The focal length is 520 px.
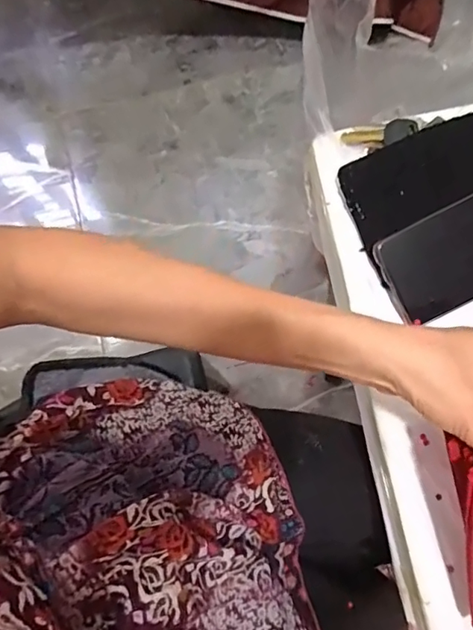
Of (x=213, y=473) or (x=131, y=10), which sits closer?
(x=213, y=473)

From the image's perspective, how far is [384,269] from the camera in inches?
16.32

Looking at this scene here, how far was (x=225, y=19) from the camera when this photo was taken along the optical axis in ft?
5.377

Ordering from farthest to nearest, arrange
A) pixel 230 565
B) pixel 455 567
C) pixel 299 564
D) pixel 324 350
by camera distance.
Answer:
pixel 299 564
pixel 230 565
pixel 455 567
pixel 324 350

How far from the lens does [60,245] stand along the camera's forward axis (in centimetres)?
32.4

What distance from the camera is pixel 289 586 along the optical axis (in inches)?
20.88

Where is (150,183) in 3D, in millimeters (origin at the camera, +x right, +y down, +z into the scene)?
(-216, -343, 1461)

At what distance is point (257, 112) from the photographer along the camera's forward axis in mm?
1389

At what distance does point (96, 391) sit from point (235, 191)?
0.933 meters

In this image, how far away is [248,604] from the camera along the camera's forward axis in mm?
481

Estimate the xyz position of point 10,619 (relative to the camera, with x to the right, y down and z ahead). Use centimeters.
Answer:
(-11.2, 15.6, 27.1)

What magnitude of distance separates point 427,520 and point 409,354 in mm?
192

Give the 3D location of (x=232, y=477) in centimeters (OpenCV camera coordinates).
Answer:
(-0.1, 15.7, 49.0)

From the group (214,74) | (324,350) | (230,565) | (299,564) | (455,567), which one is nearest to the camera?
(324,350)

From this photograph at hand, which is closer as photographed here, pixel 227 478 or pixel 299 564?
pixel 227 478

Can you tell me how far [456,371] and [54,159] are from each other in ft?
4.829

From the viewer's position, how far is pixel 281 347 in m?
0.297

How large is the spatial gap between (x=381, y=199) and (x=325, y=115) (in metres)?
0.103

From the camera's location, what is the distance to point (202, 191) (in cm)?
139.6

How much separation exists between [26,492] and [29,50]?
1.558 meters

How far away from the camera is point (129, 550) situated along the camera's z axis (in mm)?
400

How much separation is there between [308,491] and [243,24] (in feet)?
4.866

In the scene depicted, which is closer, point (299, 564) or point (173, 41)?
point (299, 564)
